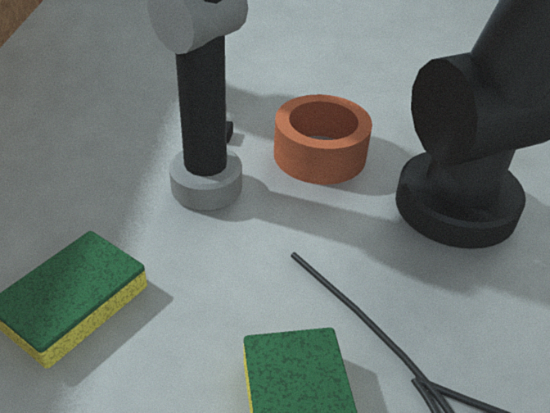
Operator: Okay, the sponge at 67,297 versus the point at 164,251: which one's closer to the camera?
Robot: the sponge at 67,297
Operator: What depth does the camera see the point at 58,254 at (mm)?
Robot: about 511 mm
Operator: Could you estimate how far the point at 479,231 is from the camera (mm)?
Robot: about 557 mm
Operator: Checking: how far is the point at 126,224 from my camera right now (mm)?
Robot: about 583 mm
